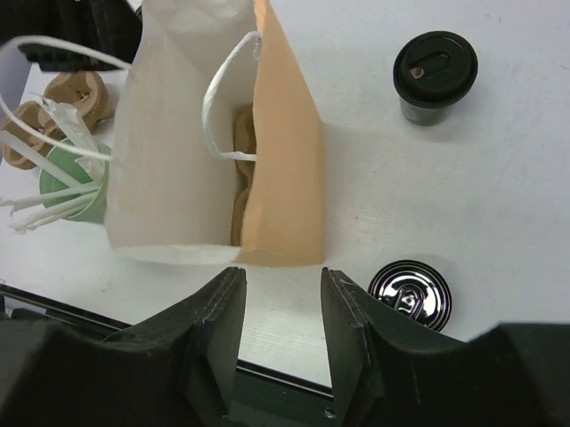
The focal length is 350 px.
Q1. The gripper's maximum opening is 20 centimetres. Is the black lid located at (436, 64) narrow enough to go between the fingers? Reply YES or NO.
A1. YES

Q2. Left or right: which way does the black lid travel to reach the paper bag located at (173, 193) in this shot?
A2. left

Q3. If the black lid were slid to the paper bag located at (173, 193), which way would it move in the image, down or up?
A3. down

